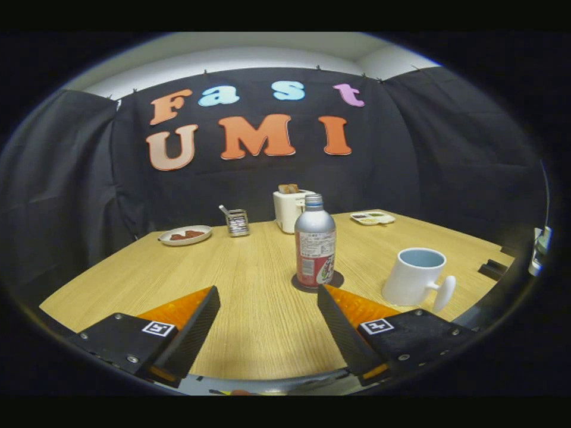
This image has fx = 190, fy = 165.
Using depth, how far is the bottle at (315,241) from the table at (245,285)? around 15.7 centimeters
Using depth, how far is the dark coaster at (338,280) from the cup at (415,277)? around 14.5 centimeters
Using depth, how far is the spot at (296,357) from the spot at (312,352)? around 1.8 centimeters
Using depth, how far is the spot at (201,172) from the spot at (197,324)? around 79.7 centimeters
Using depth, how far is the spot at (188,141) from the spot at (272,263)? around 70.4 centimeters
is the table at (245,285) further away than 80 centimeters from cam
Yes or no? no
